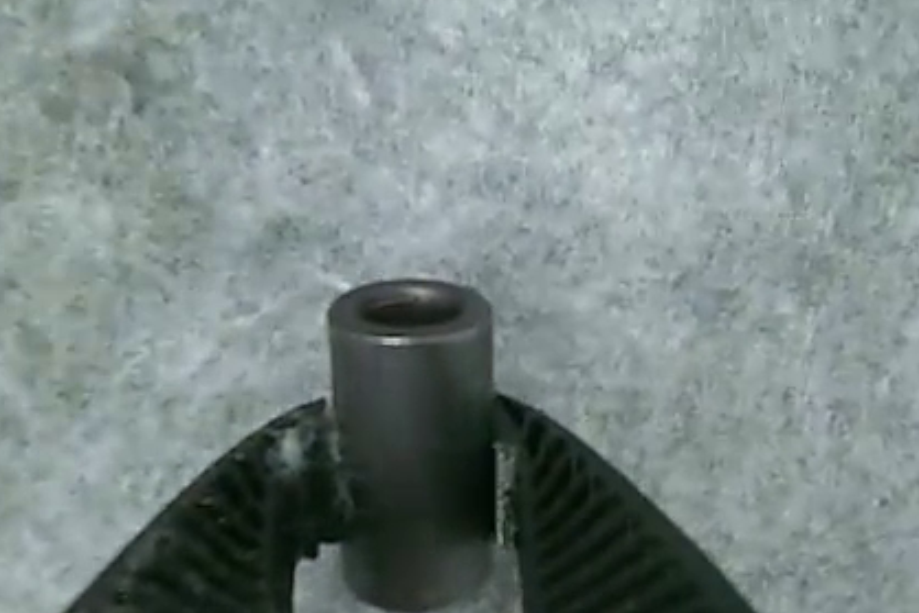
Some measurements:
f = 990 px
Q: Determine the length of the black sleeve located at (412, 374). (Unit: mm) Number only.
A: 39
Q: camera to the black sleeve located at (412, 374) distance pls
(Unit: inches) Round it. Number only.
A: 4
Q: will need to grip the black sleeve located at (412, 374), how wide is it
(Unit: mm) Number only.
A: 17
